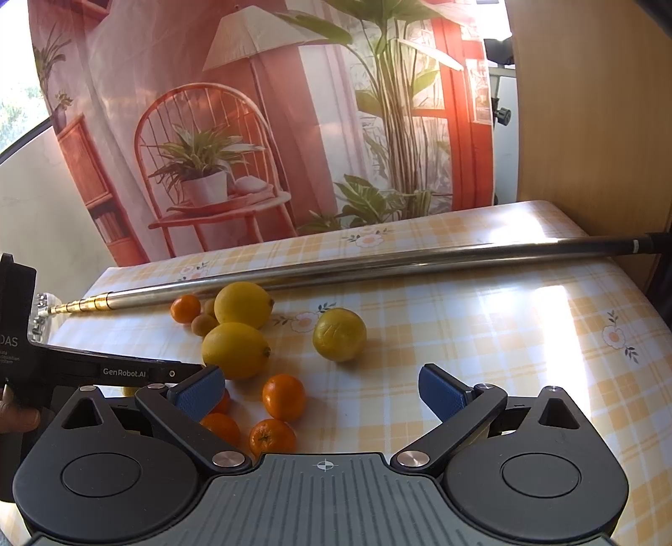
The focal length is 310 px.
Depth-wise, the point at column 370, row 243 exceeds the point at column 425, row 292 by 105 mm.
The point at column 177, row 436 has a depth from the camera of 63 mm.
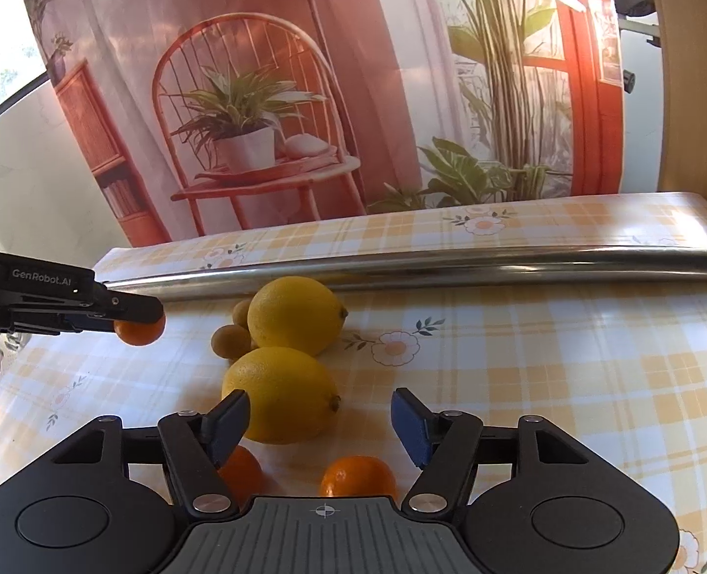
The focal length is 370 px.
Depth-wise, the point at column 98, row 195 exceeds the point at column 242, row 85 by 432 mm.
The point at column 597, row 277 has a depth from the camera of 225 mm.
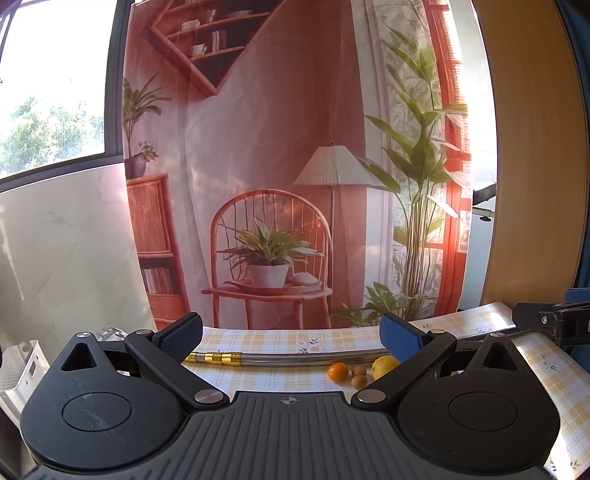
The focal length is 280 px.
The point at column 129, row 281 has a depth from the camera of 1175 mm.
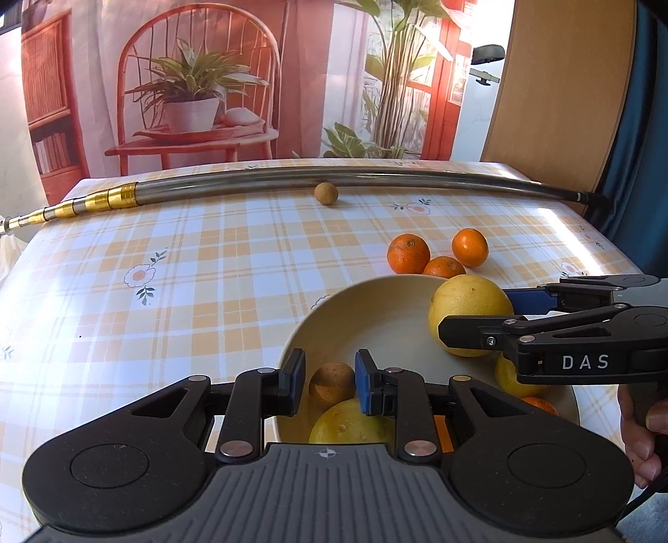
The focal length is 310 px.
The point at column 311, row 529 has a depth from the camera of 39 mm.
